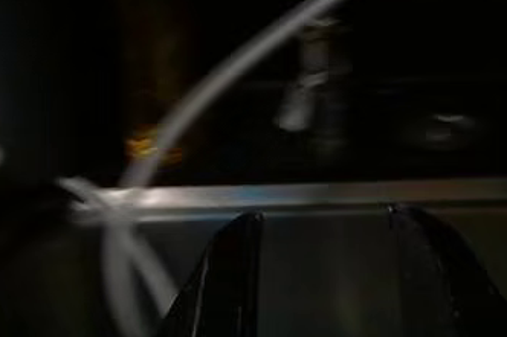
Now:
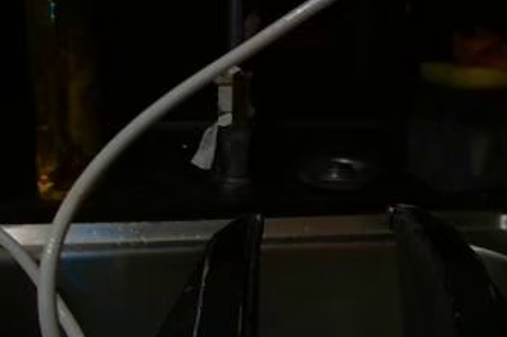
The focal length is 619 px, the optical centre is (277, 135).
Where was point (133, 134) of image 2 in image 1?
[204, 99]
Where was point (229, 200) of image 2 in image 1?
[319, 163]
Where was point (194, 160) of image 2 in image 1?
[281, 123]
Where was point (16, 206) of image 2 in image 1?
[114, 170]
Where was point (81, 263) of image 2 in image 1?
[167, 227]
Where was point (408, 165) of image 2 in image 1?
out of view
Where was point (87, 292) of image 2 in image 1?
[178, 255]
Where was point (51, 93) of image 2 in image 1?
[139, 59]
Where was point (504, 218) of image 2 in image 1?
out of view
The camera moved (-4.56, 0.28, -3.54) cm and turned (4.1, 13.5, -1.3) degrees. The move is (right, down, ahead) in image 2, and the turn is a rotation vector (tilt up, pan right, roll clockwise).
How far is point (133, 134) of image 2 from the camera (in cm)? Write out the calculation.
Match in image 1: (204, 99)
Lens distortion: small
Without the rotation = (204, 99) rotated by (-4.1, -13.5, 1.3) degrees = (50, 139)
Parallax in x = 50 − 133 = -83 px
Pixels from centre = 50 − 277 = -227 px
Depth = (focal length × move right − pixels from centre × move ahead) ÷ parallax = (619 × (-4.56) − (-227) × (-3.54)) ÷ (-83) = (-2822.64 − 803.58) ÷ (-83) = -3626.22 ÷ (-83) = 43.7 cm
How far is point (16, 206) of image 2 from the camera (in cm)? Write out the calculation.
Match in image 1: (114, 170)
Lens distortion: small
Without the rotation = (114, 170) rotated by (-4.1, -13.5, 1.3) degrees = (-59, 215)
Parallax in x = -59 − 16 = -75 px
Pixels from centre = -59 − 277 = -336 px
Depth = (focal length × move right − pixels from centre × move ahead) ÷ parallax = (619 × (-4.56) − (-336) × (-3.54)) ÷ (-75) = (-2822.64 − 1189.44) ÷ (-75) = -4012.08 ÷ (-75) = 53.5 cm
